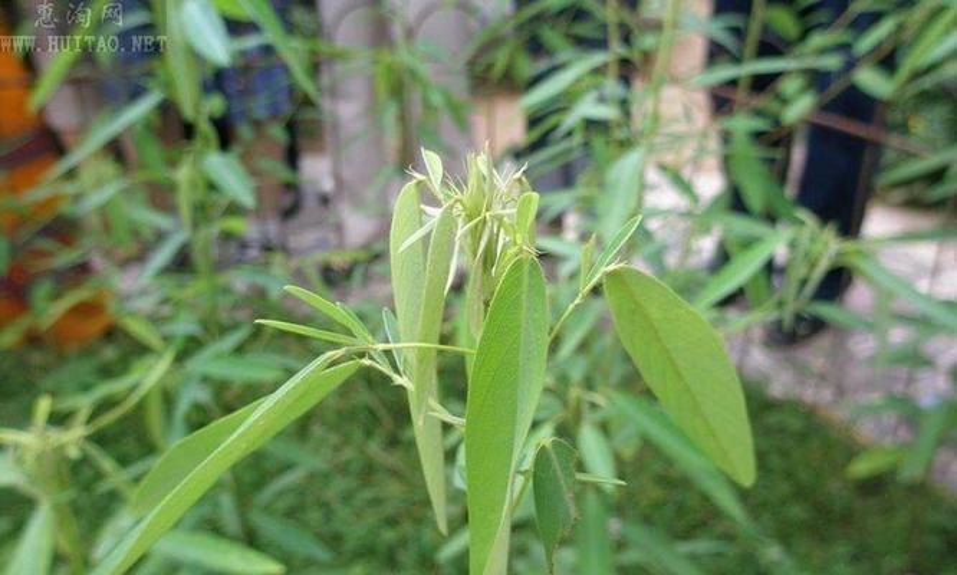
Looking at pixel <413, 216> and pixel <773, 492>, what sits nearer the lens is pixel <413, 216>.
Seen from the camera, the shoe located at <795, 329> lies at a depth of three hundred seventy-eight centimetres.
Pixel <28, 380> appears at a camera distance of three hundred fifty-five centimetres.
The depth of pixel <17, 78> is three hundred forty centimetres.
